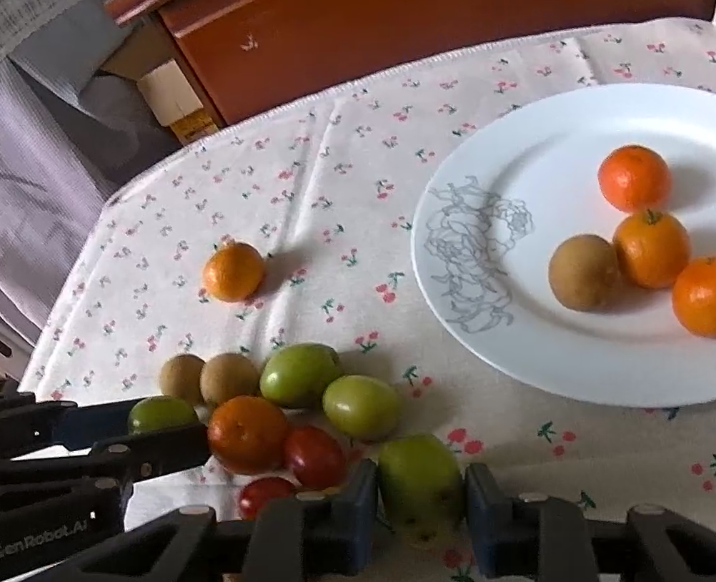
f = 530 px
The depth of the spot at (167, 79) is 56 cm.
The depth of the spot at (216, 233) is 36 cm.
The depth of the spot at (167, 440) is 19 cm.
The depth of the spot at (563, 155) is 26 cm.
The depth of the spot at (143, 473) is 17 cm.
The depth of the spot at (8, 381) is 84 cm.
